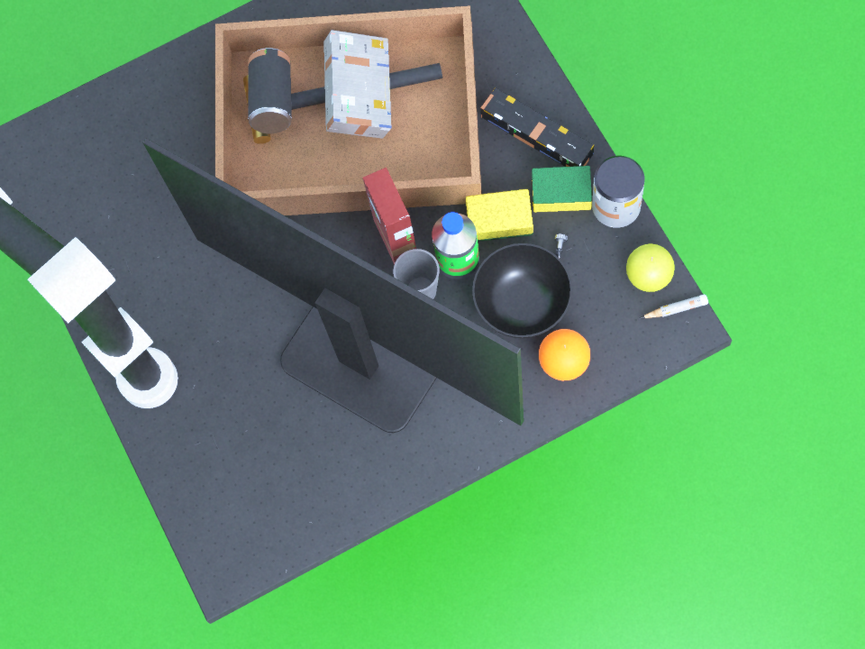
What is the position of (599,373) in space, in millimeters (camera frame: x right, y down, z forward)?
(247, 73, 2380)

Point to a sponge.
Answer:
(561,188)

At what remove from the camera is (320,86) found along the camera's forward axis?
255.4 cm

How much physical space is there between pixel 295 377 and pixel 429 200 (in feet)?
1.11

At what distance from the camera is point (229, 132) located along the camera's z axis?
2515 millimetres

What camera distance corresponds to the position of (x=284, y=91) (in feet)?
8.10

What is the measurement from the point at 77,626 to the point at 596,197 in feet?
4.50

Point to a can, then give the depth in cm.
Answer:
[269,90], 245.8 cm

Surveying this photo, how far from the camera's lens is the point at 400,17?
2.50 m

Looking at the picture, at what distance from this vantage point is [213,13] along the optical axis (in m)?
3.46

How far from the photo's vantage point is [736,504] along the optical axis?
305.6cm

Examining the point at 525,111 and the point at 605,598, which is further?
the point at 605,598

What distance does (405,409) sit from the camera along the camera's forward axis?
2.37 metres

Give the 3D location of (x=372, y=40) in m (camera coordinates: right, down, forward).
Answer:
(-0.094, -0.446, 2.523)

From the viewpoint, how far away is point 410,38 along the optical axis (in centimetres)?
256.6

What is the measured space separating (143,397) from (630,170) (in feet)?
2.59

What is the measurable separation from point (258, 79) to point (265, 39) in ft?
0.35

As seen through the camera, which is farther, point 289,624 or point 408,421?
point 289,624

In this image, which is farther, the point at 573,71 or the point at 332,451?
the point at 573,71
